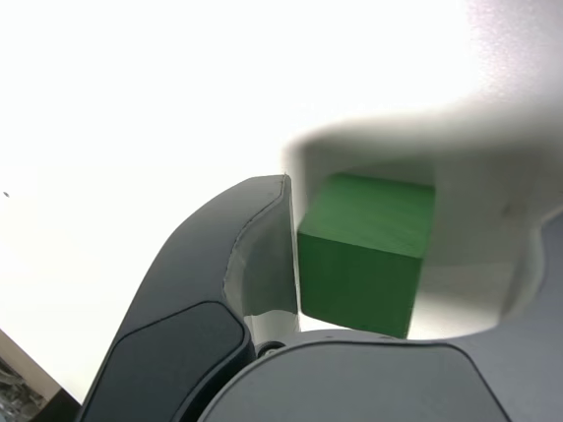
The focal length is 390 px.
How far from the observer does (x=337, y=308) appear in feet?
0.418

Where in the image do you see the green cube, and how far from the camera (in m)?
(367,252), 0.113 m

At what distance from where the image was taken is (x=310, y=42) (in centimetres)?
12.7

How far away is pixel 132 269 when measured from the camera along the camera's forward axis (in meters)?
0.257

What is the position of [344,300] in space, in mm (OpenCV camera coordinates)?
(21, 29, 125)

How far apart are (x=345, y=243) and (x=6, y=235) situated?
12.06 inches

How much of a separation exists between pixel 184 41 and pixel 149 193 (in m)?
0.087

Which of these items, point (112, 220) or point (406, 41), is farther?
point (112, 220)

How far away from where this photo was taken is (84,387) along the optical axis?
1.524ft

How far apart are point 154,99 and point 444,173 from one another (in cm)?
12.3

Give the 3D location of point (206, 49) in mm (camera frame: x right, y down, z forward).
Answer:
(-28, -60, 144)

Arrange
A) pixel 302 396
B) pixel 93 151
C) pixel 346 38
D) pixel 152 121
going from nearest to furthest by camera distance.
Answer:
pixel 302 396
pixel 346 38
pixel 152 121
pixel 93 151

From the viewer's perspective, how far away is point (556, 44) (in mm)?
101

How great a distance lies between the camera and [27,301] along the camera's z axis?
0.373 m

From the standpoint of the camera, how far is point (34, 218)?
0.891 feet

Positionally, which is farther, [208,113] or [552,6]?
[208,113]

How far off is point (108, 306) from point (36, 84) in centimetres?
18.1

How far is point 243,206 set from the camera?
0.327 feet
